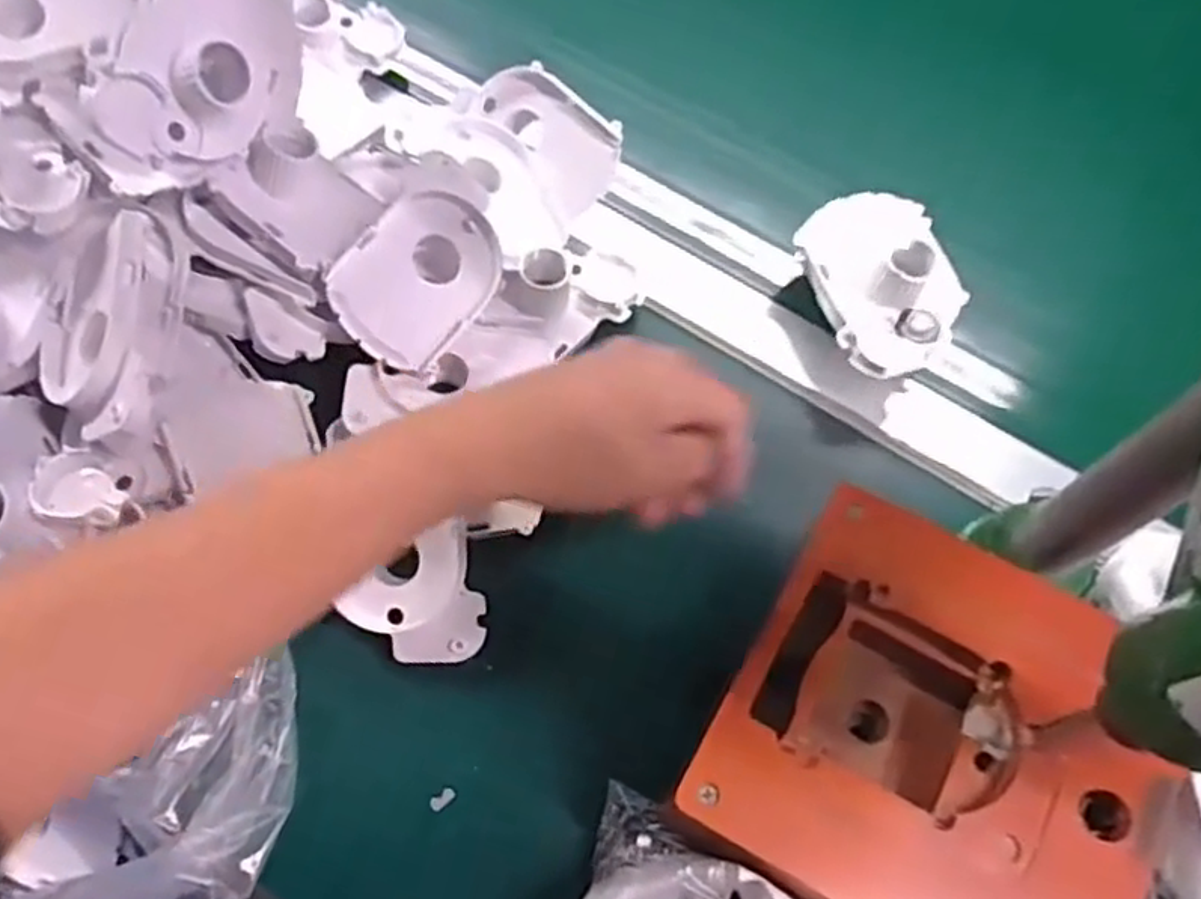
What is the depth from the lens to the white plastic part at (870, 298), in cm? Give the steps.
Opposite edges: (839, 197), (924, 369)
Physical size across the view ≈ 9.6 cm
Size in the image = √((924 - 839)² + (369 - 197)²) = 192 px
Focal length ≈ 930 px
Depth = focal length · physical size / size in the image = 930 · 9.6 / 192 = 46.5 cm
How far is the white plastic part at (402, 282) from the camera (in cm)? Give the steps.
Opposite edges: (480, 212), (355, 343)
Physical size across the view ≈ 8.7 cm
Size in the image = √((480 - 355)² + (343 - 212)²) = 181 px
Depth = focal length · physical size / size in the image = 930 · 8.7 / 181 = 44.7 cm
